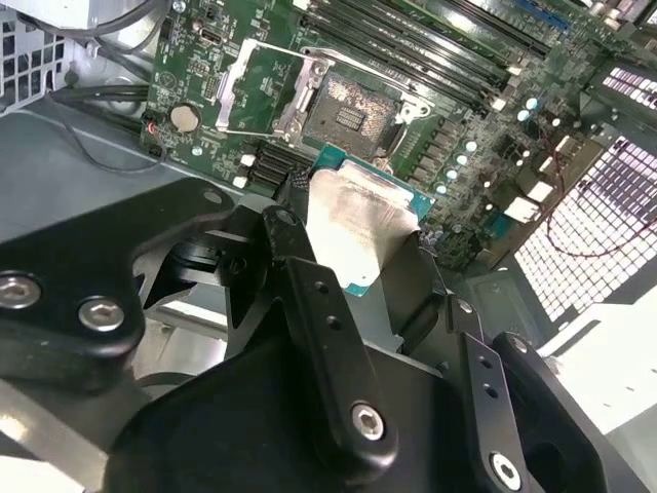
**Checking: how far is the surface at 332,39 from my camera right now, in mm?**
Somewhere near 273 millimetres.

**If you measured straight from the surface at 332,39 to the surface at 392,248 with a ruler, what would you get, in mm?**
Somewhere around 187 millimetres.

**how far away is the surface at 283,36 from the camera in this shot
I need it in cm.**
Close to 27 centimetres.

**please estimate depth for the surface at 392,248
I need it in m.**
Depth: 0.15 metres.

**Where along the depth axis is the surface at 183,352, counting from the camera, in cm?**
39 centimetres from the camera.

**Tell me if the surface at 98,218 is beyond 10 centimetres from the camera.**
No

